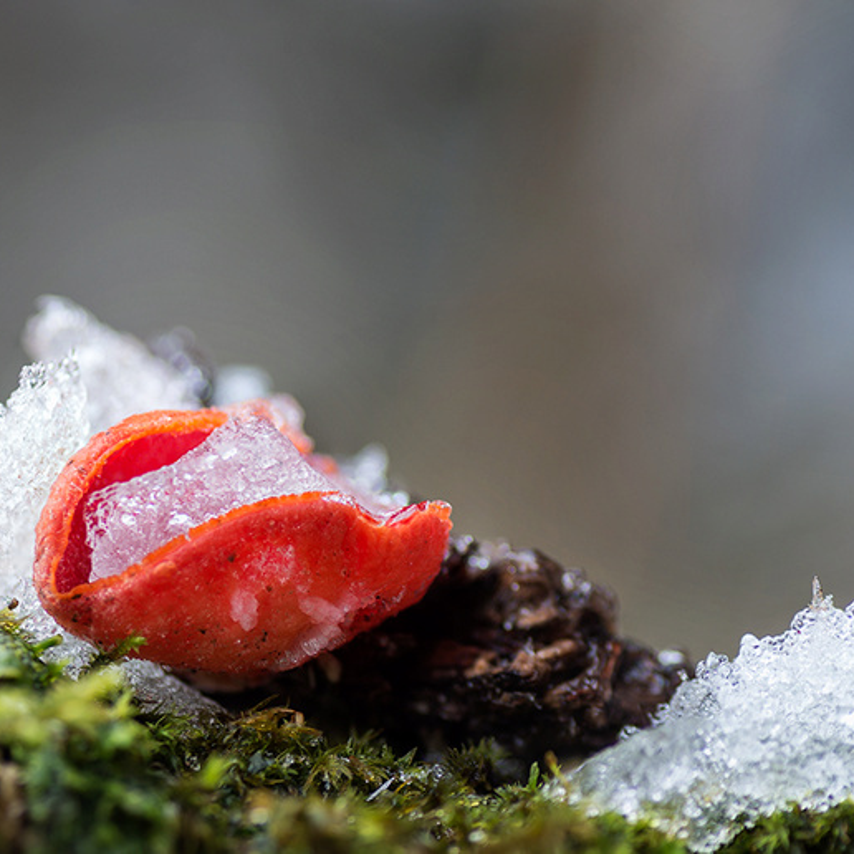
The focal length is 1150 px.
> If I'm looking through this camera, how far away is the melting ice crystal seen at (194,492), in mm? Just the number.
85
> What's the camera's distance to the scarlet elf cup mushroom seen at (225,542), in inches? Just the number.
3.1
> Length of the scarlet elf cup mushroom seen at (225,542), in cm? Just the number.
2.9
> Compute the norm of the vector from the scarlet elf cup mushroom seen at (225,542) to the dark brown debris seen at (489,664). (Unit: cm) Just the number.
2.9
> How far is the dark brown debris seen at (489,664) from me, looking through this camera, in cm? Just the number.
9.8
